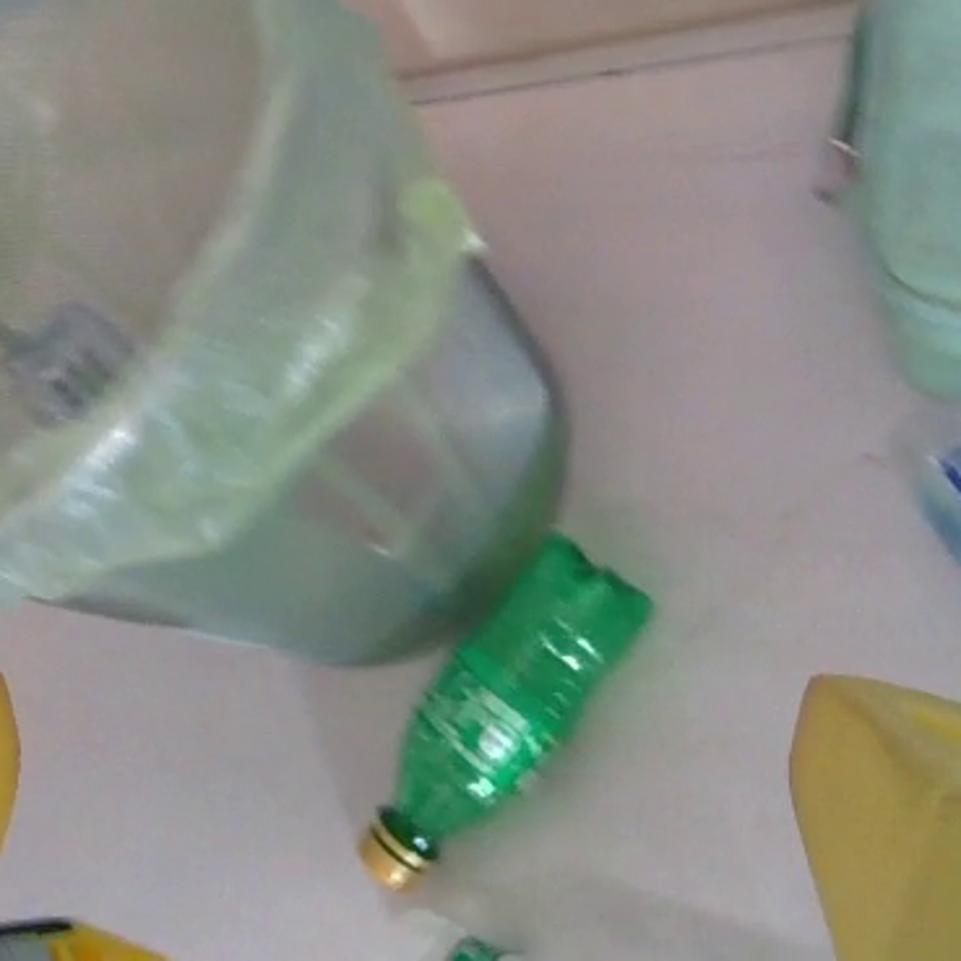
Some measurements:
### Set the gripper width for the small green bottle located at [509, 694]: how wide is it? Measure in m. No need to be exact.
About 0.05 m across.

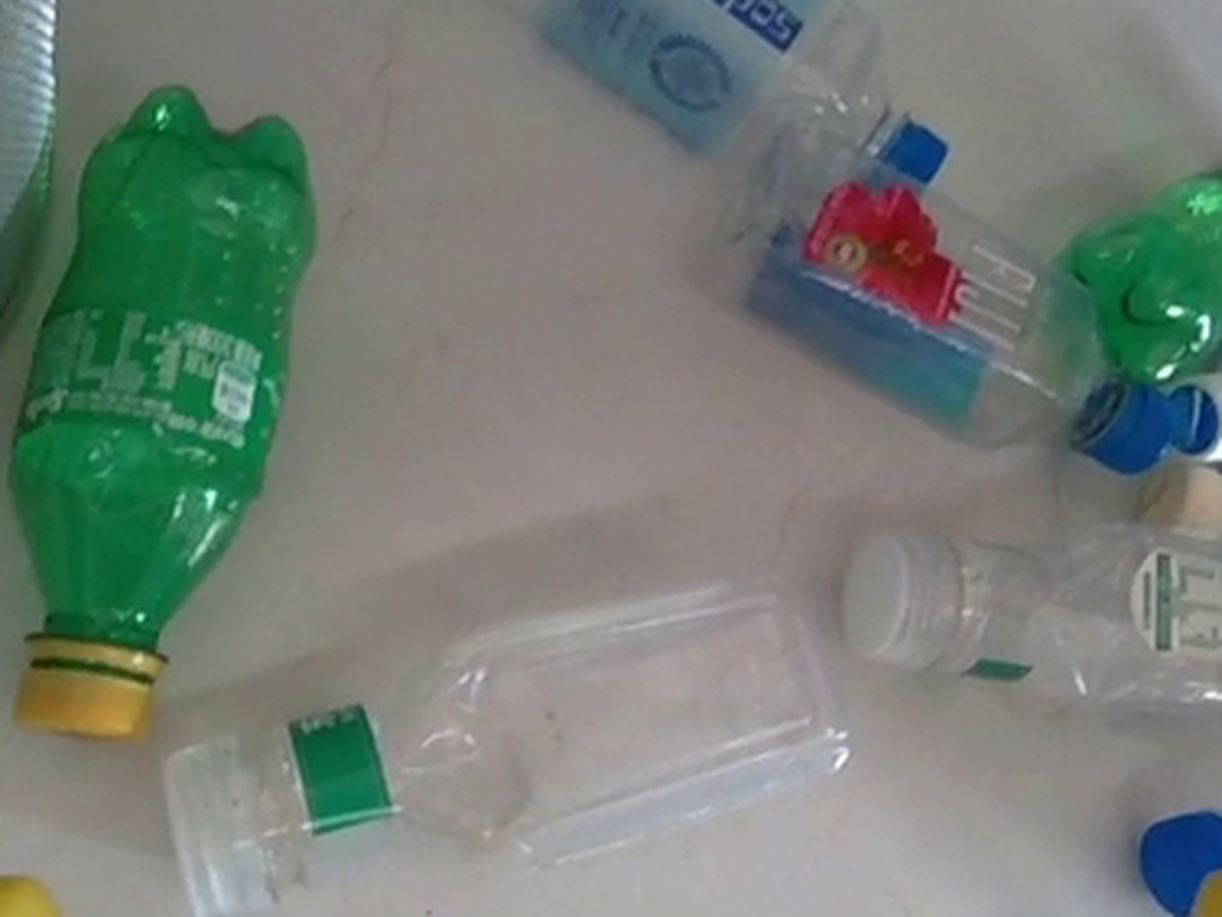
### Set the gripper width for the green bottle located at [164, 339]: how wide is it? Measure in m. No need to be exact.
About 0.06 m across.

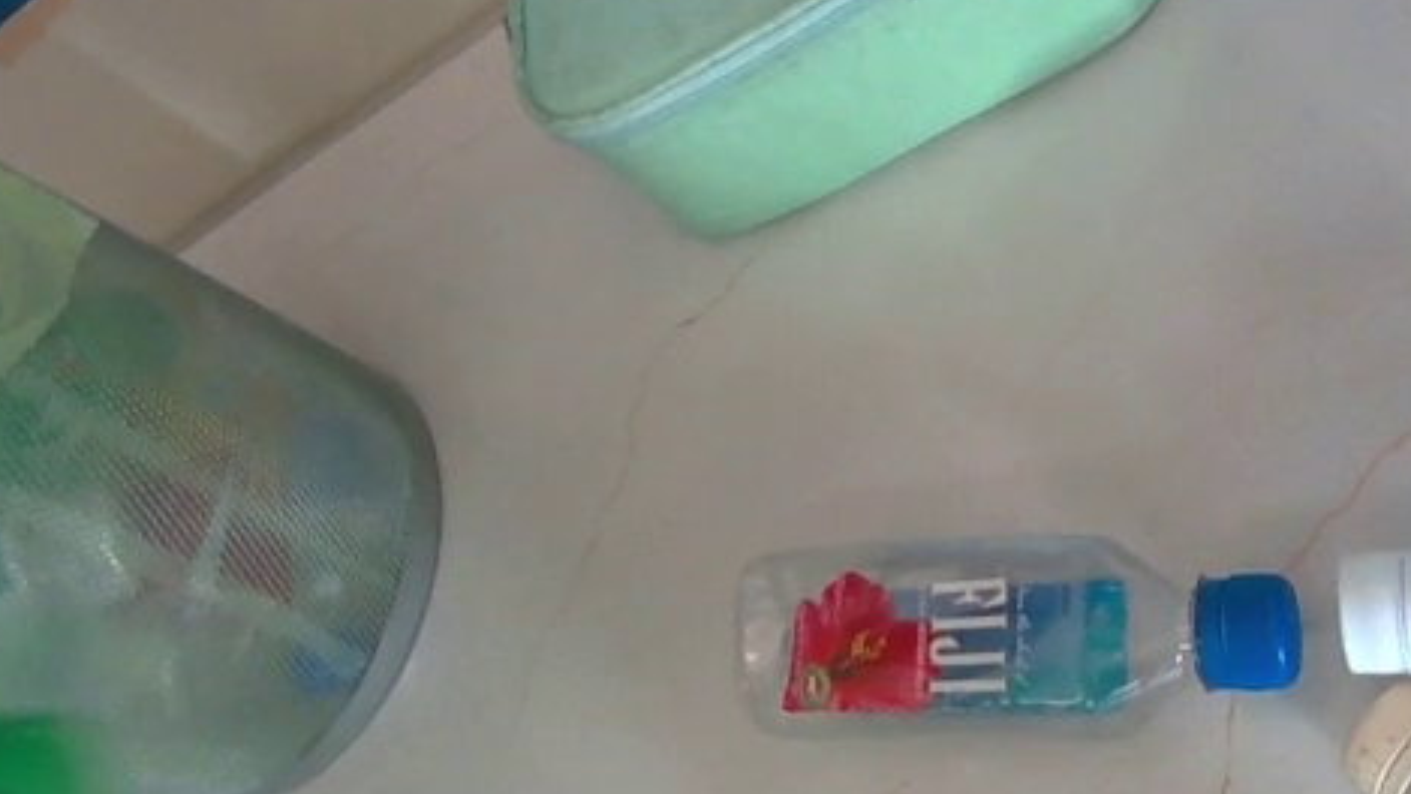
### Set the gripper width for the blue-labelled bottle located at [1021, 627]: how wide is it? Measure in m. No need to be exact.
About 0.05 m across.

